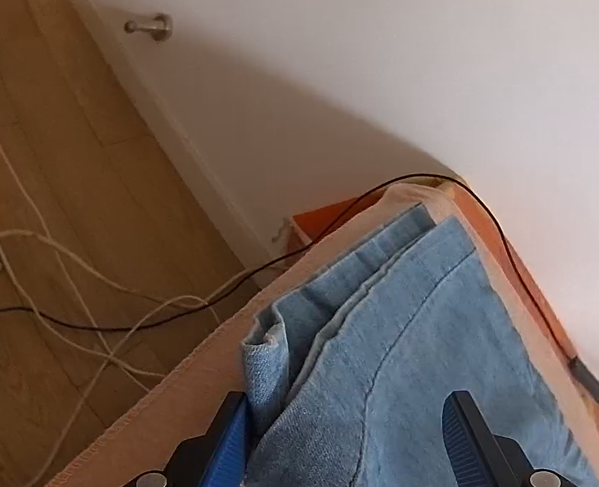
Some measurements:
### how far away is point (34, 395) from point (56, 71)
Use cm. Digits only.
48.8

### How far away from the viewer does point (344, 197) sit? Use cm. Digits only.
52.7

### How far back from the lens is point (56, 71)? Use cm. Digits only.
56.1

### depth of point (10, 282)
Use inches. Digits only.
15.2

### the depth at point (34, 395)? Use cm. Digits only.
34.8

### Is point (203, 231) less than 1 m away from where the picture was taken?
yes

